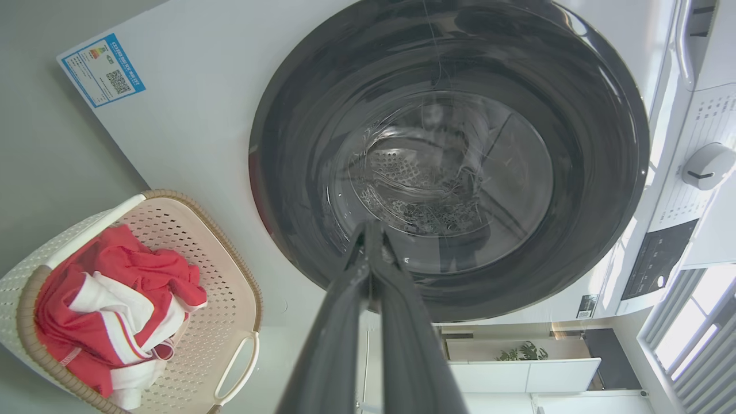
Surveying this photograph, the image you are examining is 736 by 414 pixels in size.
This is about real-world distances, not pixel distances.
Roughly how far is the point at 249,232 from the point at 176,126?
188 millimetres

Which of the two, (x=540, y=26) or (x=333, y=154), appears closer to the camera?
(x=540, y=26)

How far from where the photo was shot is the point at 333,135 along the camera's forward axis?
355 millimetres

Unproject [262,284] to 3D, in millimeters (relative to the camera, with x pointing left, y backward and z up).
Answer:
(213, -553, -129)

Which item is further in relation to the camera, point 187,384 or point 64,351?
point 187,384

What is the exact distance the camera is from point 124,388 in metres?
0.330

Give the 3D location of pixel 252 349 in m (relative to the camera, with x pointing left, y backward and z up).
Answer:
(0.197, -0.465, -0.219)

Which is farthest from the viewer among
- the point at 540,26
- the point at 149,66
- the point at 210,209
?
the point at 210,209

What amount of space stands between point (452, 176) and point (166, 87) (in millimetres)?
407

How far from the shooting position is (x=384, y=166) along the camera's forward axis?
41.5 cm

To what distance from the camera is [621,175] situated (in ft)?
0.976

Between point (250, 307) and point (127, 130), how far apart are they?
33.7 centimetres

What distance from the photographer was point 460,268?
47.7cm

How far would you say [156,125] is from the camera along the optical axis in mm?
386

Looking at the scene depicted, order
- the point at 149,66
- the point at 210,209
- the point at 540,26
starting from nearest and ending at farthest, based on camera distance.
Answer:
the point at 540,26 < the point at 149,66 < the point at 210,209

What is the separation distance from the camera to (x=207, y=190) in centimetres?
43.3

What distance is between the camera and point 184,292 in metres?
0.422

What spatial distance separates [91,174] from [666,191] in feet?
2.699

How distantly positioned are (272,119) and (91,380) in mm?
361

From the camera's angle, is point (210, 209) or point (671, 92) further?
point (210, 209)

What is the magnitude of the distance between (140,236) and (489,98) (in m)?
0.513

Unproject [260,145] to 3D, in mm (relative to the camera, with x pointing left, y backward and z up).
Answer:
(137, -349, 94)

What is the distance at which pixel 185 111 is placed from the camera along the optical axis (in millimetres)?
367
